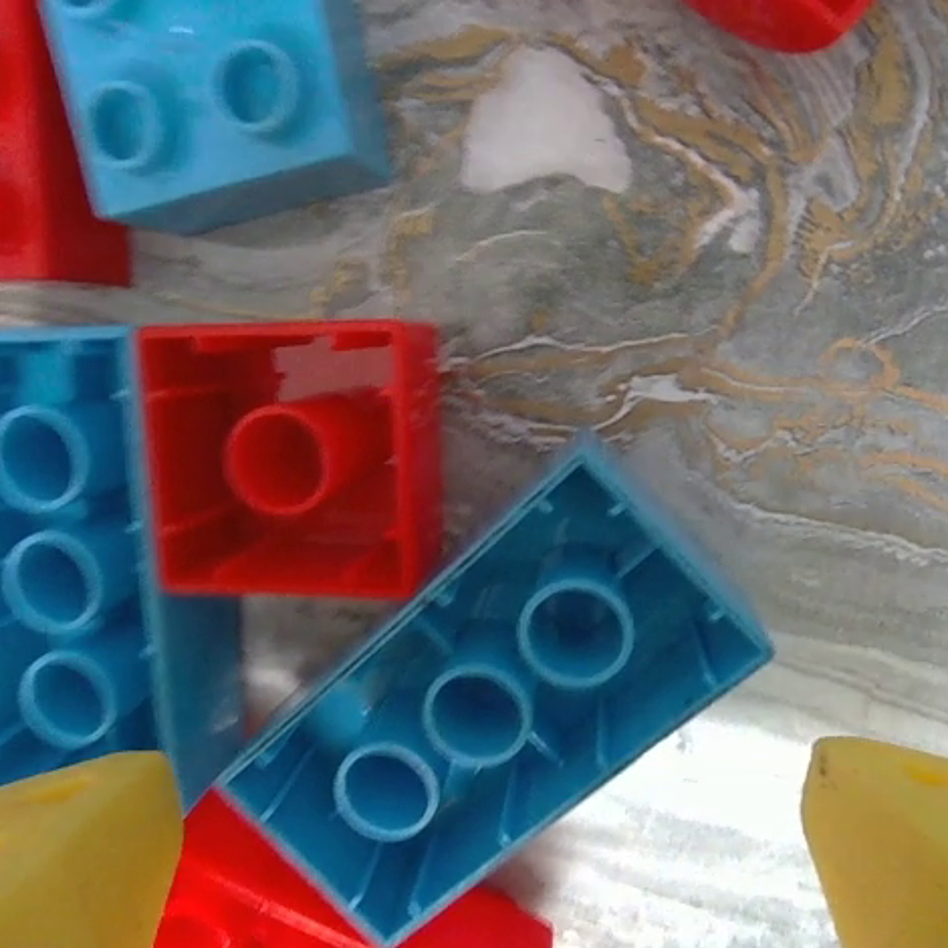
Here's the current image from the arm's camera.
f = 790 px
**Question:** What left-right and up-down translation of the end effector aligns it with the upturned light blue lego at (501, 696), leaving depth alone?
**Answer:** 0.001 m to the right / 0.005 m up

**Question:** You're looking through the wrist camera. How would you move to aim straight at the upturned red lego at (289, 460)?
(A) 0.024 m to the right / 0.034 m down (B) 0.024 m to the left / 0.034 m up (C) 0.024 m to the left / 0.034 m down (D) 0.024 m to the right / 0.034 m up
**Answer:** (B) 0.024 m to the left / 0.034 m up

**Question:** What forward advance puts the fingertips level with the upturned light blue lego at (501, 696)?
**Answer:** 0.009 m

